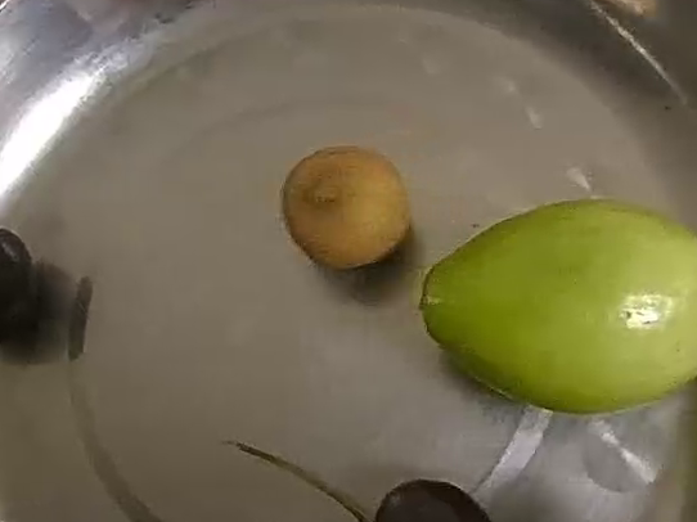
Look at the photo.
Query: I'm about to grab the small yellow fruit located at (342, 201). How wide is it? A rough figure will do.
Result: 24 millimeters
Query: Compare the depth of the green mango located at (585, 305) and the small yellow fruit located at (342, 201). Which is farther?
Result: the small yellow fruit
